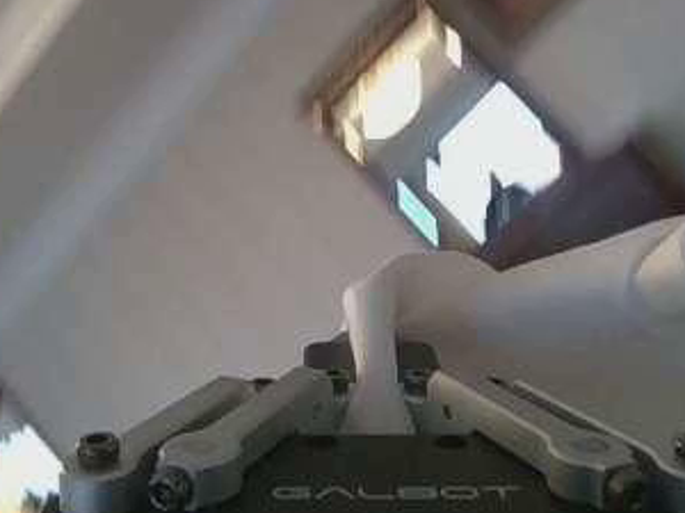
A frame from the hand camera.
[request] I want to know how far the spot at (131, 238) is from the spot at (21, 363).
A: 161 cm B: 36 cm C: 76 cm
[reply] C
[request] From the spot at (108, 251), how far is the spot at (272, 263)?
A: 71 cm B: 50 cm
[reply] A
[request] Let me know whether the spot at (131, 238) is farther from the camera than 610 cm.
A: No B: Yes
[reply] A
[request] If you measured straight from the spot at (110, 174) to the spot at (218, 126) with a ruler, what would you get?
A: 30 cm B: 47 cm C: 74 cm
[reply] B
